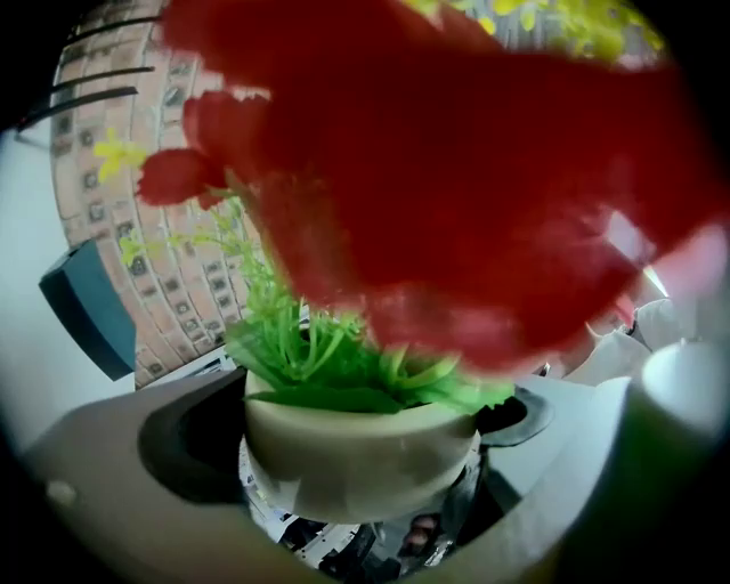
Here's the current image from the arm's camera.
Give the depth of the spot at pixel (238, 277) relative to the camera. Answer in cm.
43.7 centimetres

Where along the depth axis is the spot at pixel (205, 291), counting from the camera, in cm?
37.0 centimetres

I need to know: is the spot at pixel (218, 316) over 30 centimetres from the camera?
yes

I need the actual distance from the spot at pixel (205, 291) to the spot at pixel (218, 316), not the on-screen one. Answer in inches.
3.9 inches

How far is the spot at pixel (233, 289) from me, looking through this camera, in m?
0.438 metres

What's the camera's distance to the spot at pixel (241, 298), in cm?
47.2 centimetres

